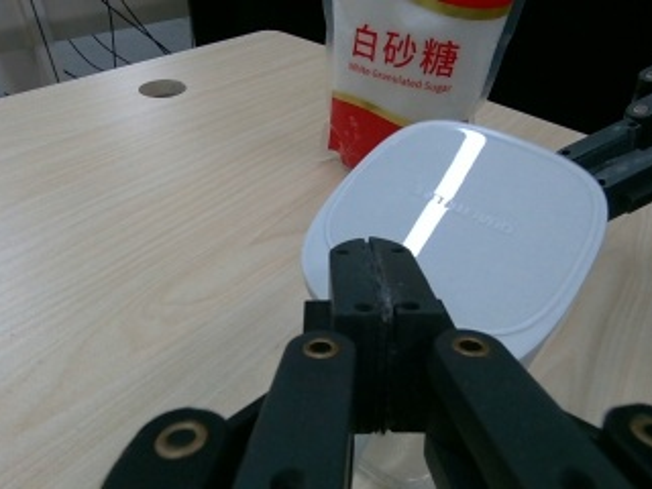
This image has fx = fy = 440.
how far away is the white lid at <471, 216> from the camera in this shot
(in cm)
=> 13.3 cm
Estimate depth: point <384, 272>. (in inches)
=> 3.7 in
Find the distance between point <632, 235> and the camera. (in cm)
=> 33.5 cm
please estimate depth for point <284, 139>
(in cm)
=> 40.6 cm
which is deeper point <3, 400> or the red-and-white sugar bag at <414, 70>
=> the red-and-white sugar bag at <414, 70>
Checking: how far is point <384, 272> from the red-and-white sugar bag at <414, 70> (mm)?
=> 233 mm
